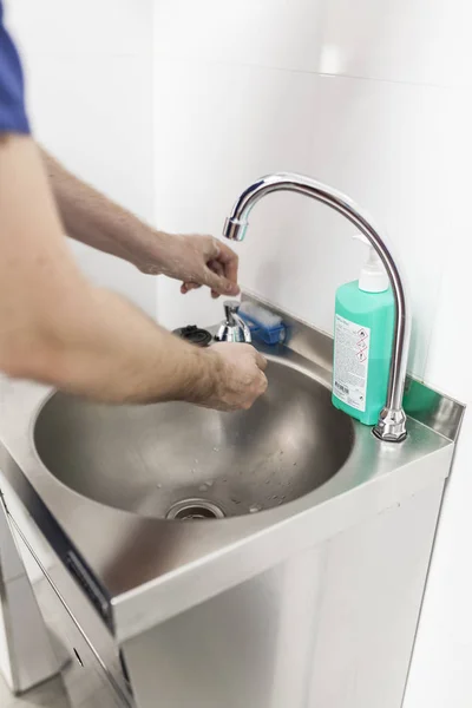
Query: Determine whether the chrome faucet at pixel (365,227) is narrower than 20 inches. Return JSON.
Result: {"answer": true}
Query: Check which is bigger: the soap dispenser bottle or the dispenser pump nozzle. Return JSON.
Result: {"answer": "soap dispenser bottle"}
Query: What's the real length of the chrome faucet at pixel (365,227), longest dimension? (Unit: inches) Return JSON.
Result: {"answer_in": 12.2}
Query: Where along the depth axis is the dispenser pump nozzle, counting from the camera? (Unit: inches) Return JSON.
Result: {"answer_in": 43.4}
